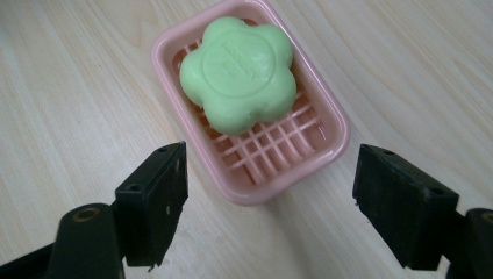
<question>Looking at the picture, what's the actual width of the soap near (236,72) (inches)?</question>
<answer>2.4 inches</answer>
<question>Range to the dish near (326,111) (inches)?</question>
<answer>6.1 inches</answer>
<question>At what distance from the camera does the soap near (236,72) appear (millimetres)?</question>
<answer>130 millimetres</answer>
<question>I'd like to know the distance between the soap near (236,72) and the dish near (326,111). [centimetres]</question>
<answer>6.2 centimetres</answer>
